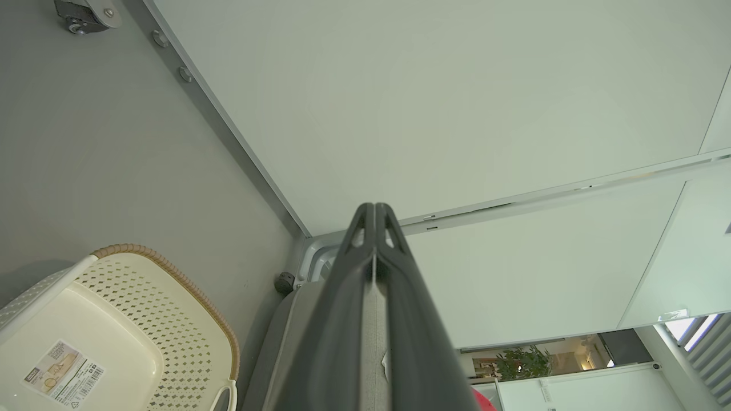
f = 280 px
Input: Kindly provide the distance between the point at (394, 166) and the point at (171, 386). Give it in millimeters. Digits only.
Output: 652
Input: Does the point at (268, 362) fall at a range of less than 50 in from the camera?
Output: Yes
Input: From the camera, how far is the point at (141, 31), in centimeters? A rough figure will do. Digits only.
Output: 59
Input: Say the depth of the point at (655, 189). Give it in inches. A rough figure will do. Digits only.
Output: 30
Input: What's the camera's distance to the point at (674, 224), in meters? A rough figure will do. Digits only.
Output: 0.85
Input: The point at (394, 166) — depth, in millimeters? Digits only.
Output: 768
